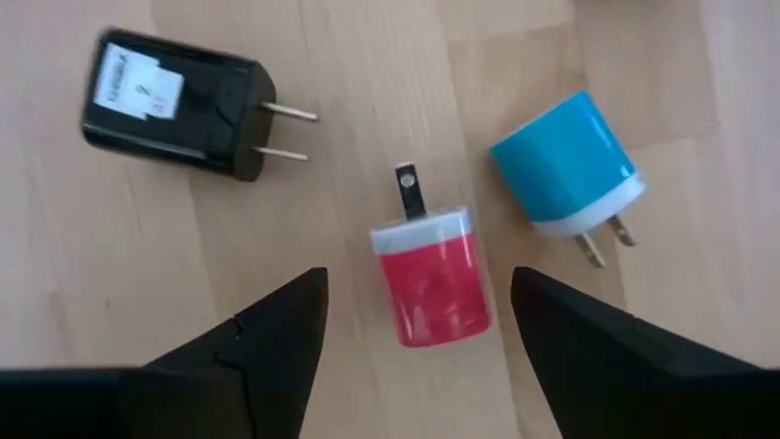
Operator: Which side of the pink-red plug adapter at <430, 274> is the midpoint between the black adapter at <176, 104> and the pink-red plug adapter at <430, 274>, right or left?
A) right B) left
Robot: B)
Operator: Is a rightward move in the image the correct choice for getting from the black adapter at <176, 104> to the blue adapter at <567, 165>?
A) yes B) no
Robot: A)
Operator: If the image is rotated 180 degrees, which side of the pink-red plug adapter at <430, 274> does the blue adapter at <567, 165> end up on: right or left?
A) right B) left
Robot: B)
